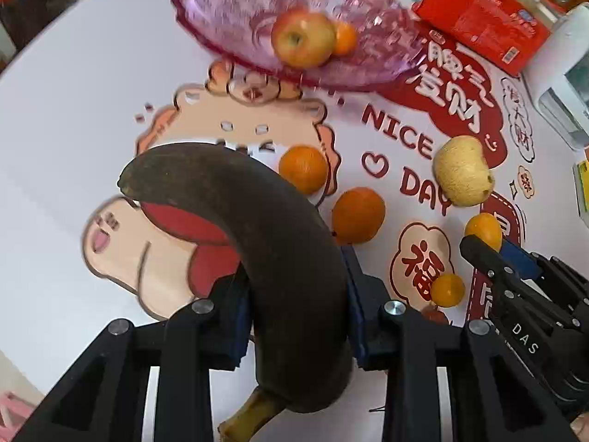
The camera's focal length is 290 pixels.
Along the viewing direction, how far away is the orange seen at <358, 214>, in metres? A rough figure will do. The orange seen at <358, 214> sits about 0.20 m away.
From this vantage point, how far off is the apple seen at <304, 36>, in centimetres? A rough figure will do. Depth: 25 cm.
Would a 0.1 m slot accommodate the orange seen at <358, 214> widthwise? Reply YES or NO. YES.
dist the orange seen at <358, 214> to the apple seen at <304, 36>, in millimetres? roughly 173 mm
